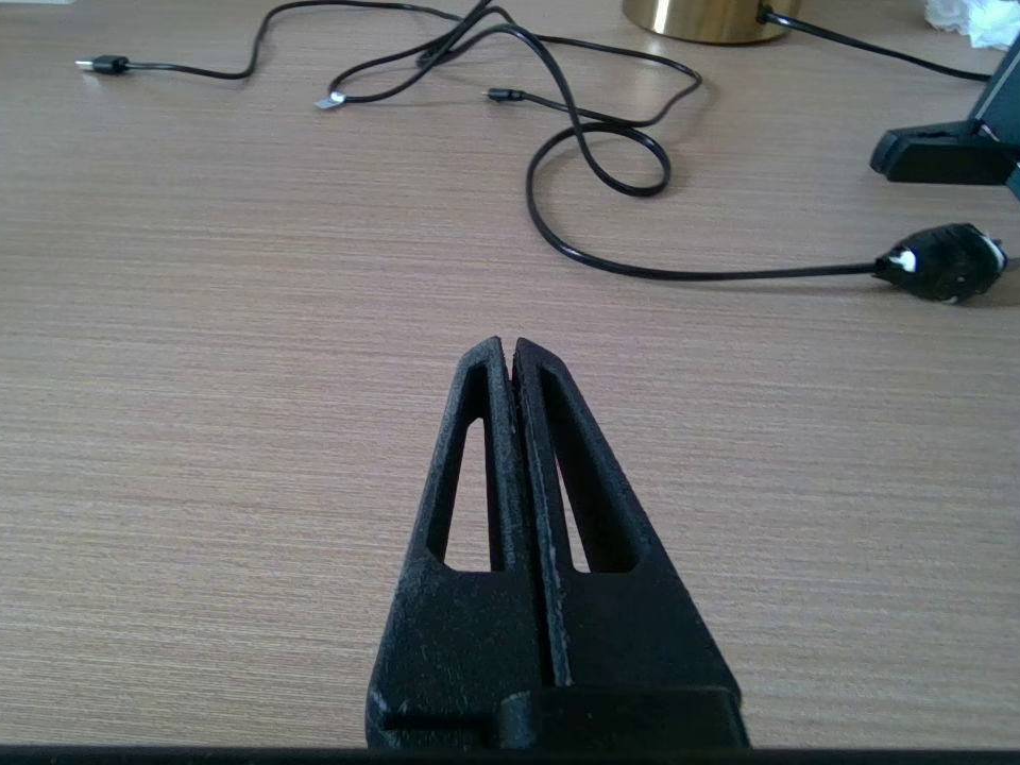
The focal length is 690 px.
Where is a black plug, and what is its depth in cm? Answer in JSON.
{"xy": [946, 264], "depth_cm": 27.8}
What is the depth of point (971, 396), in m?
0.257
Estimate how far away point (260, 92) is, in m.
0.420
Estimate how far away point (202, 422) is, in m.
0.250
